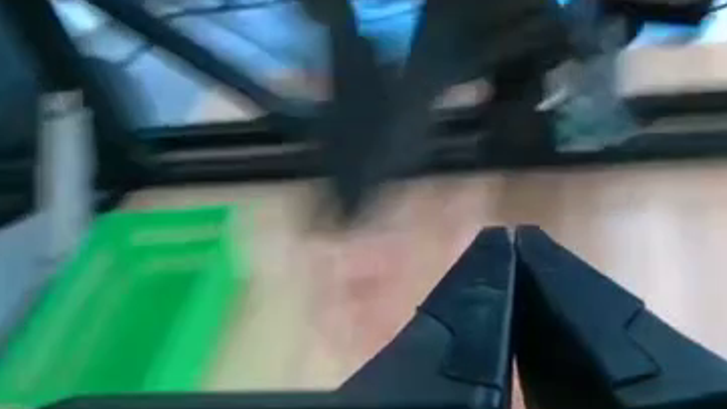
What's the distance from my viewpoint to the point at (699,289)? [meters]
Approximately 0.39 m.
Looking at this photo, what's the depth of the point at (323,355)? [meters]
It's 0.43 m away.
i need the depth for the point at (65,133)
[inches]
About 22 in.
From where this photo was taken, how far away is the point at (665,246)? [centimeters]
The depth is 42 cm.
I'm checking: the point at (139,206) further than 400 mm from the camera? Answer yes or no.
yes
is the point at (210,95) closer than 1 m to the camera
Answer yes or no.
yes
